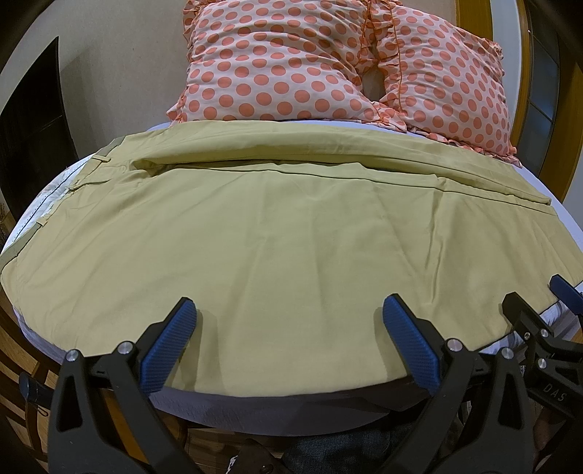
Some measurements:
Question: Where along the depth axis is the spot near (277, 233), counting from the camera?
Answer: Approximately 15.3 cm.

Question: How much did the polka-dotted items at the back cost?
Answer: The photo doesn't show their price, so I can't tell.

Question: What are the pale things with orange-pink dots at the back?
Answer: They look like pillows.

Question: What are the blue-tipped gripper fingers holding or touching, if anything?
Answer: The blue tips look like they are touching a large khaki cloth.

